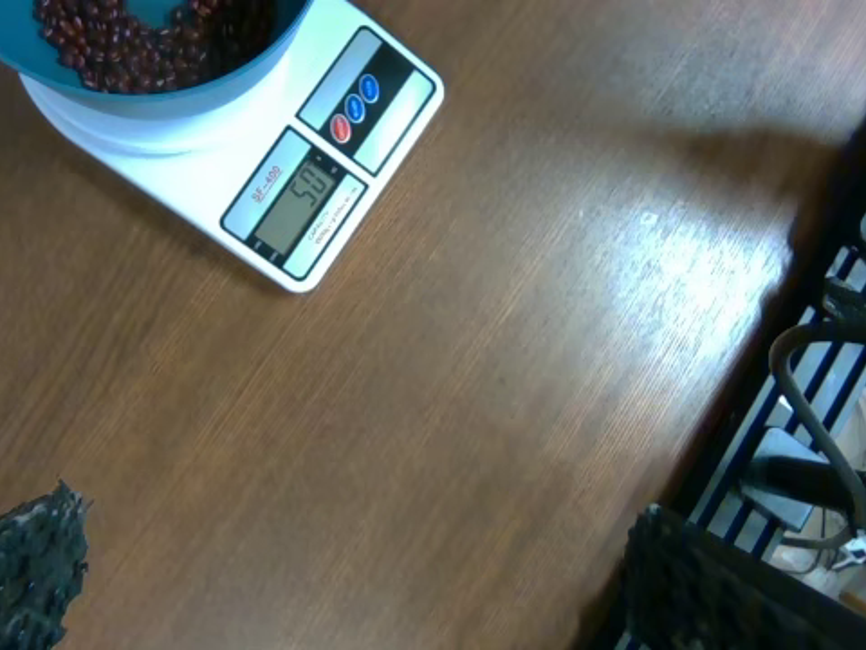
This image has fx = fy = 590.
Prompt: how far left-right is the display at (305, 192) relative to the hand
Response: left 0.033 meters

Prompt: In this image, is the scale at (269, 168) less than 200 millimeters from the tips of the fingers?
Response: no

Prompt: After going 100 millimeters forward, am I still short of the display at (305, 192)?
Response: yes

